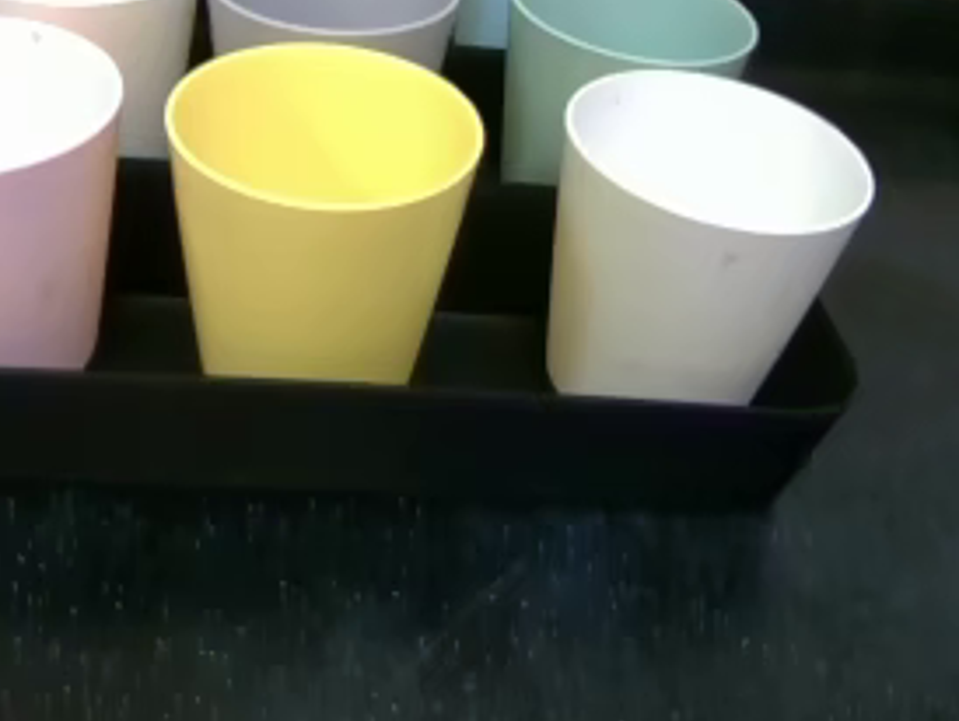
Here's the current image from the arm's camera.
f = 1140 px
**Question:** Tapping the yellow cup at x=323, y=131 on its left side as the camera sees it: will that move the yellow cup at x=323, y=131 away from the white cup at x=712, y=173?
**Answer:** No

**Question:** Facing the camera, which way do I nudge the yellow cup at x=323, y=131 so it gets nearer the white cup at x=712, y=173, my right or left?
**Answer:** Left

